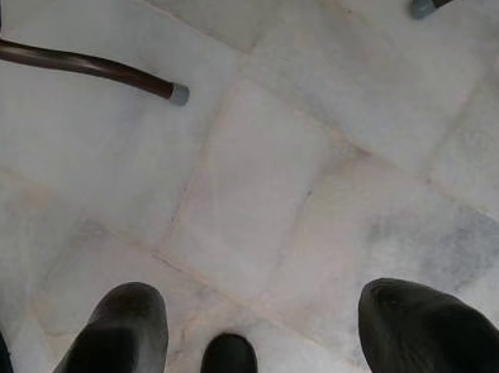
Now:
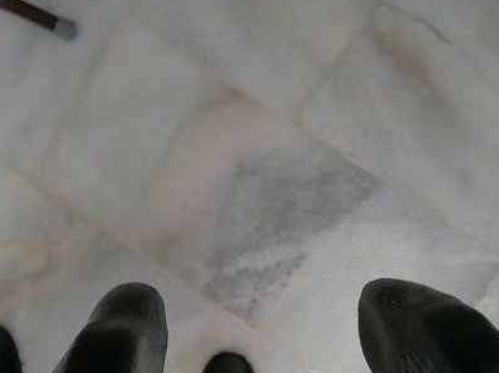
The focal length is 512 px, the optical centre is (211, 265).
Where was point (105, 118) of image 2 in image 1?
[228, 185]
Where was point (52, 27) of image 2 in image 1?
[167, 93]
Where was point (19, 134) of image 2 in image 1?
[137, 208]
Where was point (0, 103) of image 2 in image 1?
[113, 175]
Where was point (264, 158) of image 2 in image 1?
[397, 217]
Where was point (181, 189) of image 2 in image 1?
[315, 254]
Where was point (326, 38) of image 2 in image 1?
[447, 90]
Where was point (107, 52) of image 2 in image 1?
[222, 116]
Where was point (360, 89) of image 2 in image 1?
[486, 140]
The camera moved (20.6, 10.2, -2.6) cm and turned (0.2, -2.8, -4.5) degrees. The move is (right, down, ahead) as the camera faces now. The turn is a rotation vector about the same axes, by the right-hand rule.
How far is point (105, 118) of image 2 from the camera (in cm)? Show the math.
Match in image 1: (228, 185)
Lens distortion: small
Corrected for the turn = (228, 185) rotated by (-0.2, 2.8, 4.5) degrees = (259, 189)
Shift in x = 259 - 105 = 154 px
Pixels from centre = 259 - 211 = 48 px
Depth = (focal length × move right - pixels from centre × move ahead) / shift = (512 × 20.6 - 48 × (-2.6)) / 154 = (10547.2 - (-124.8)) / 154 = 10672 / 154 = 69.3 cm
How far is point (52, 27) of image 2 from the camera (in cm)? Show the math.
Match in image 1: (167, 93)
Lens distortion: small
Corrected for the turn = (167, 93) rotated by (-0.2, 2.8, 4.5) degrees = (206, 93)
Shift in x = 206 - 52 = 154 px
Pixels from centre = 206 - 211 = -5 px
Depth = (focal length × move right - pixels from centre × move ahead) / shift = (512 × 20.6 - (-5) × (-2.6)) / 154 = (10547.2 - 13) / 154 = 10534.2 / 154 = 68.4 cm
